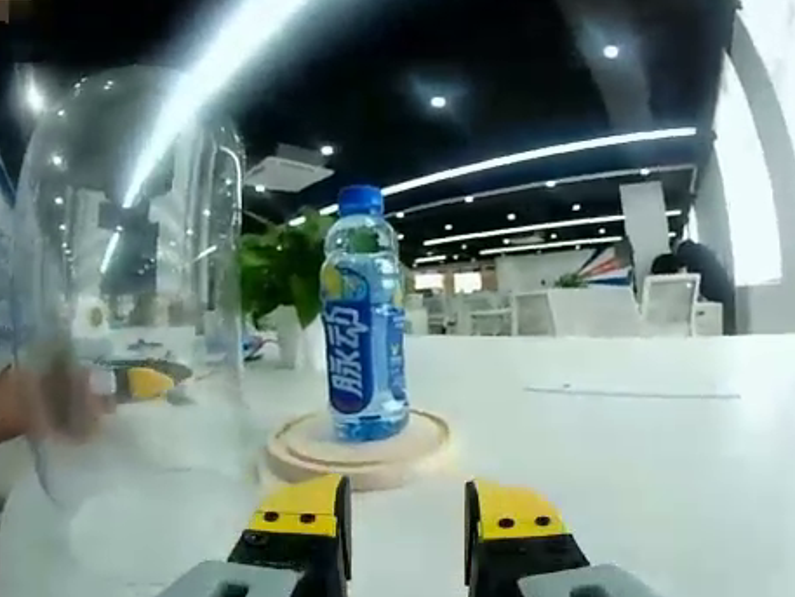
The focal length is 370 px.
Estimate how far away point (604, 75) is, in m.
2.401
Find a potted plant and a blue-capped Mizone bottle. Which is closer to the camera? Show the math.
Potted plant: pixel (280, 258), depth: about 59.9 cm
Blue-capped Mizone bottle: pixel (362, 274), depth: about 27.6 cm
Compare the depths: 27.6 < 59.9
Answer: blue-capped Mizone bottle
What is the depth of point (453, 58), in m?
2.427
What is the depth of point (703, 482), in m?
0.155
